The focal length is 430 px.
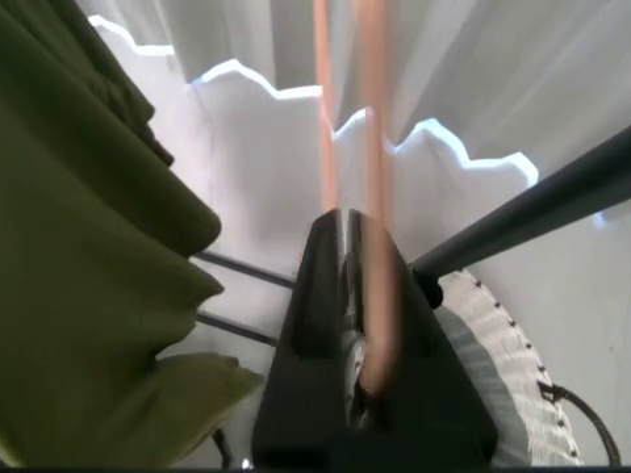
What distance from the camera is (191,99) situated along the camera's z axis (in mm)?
1163

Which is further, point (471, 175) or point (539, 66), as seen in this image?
point (471, 175)

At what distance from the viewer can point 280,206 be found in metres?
1.11

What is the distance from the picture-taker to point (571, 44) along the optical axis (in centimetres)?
75.8

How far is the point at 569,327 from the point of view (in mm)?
1105

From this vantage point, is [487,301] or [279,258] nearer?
[487,301]

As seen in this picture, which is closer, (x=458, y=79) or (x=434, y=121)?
(x=458, y=79)

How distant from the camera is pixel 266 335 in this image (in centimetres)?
103.2

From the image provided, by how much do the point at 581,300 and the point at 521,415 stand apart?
55.9 cm

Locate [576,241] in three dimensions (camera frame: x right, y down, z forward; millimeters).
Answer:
(716, 12, 1167)

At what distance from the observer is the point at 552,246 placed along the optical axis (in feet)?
3.79

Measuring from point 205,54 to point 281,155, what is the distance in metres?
0.33

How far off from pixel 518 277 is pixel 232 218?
2.514 feet

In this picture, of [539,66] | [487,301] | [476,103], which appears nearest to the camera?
[487,301]

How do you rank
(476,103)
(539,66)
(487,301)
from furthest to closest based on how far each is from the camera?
1. (476,103)
2. (539,66)
3. (487,301)

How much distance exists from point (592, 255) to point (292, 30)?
0.98m

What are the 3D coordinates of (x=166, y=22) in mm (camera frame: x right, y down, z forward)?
(-348, -500, 983)

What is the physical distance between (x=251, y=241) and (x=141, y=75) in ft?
1.86

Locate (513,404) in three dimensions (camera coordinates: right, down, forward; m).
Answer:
(0.341, 0.288, 0.731)

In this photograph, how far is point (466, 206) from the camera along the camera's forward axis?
3.762 feet

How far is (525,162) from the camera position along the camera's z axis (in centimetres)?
116.2

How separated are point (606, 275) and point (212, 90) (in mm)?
1190

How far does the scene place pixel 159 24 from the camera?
108.8cm
